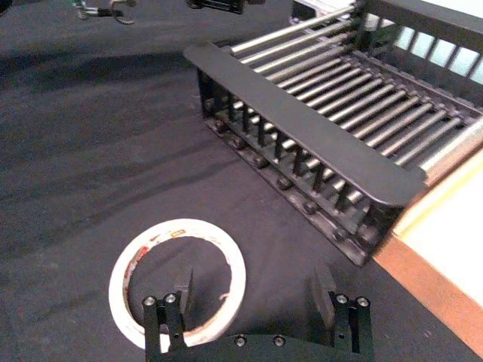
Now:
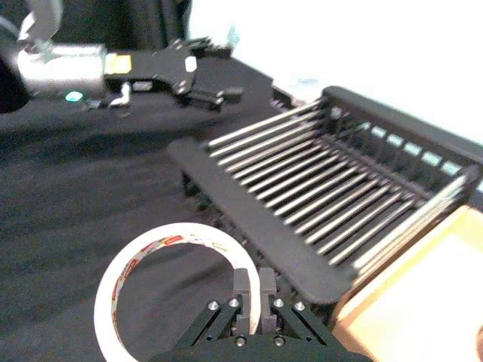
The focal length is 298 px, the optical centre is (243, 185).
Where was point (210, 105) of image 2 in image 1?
[231, 3]
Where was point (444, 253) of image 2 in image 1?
out of view
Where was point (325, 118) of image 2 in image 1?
[358, 30]
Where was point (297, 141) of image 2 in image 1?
[325, 57]
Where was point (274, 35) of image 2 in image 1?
out of view
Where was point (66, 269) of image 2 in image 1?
[78, 194]
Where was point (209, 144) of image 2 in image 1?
[232, 50]
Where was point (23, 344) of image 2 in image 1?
[41, 267]
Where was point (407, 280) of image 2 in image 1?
[457, 200]
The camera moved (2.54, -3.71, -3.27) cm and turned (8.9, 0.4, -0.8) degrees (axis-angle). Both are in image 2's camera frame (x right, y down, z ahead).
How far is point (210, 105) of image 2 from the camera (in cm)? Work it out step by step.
Match in image 1: (231, 3)
Lens distortion: small
Corrected for the turn = (231, 3) rotated by (-8.9, -0.4, 0.8) degrees = (232, 61)
Shift in y = 61 - 105 = -44 px
Pixels from centre = 61 - 185 = -124 px
Depth = (focal length * move down - pixels from centre * move ahead) / shift = (298 * (-3.71) - (-124) * (-3.27)) / (-44) = (-1105.58 - 405.48) / (-44) = -1511.06 / (-44) = 34.3 cm
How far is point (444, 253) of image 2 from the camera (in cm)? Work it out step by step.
Match in image 1: out of view, so can't triangulate
Estimated depth: about 30.6 cm
